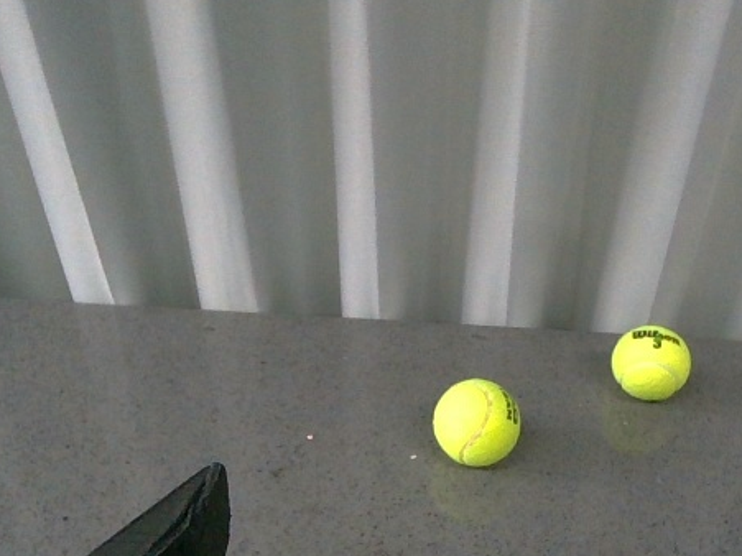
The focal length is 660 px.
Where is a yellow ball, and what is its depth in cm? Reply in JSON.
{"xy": [650, 357], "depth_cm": 57.6}
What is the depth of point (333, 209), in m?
0.668
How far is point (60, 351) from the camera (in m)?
0.630
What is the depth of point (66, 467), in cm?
49.0
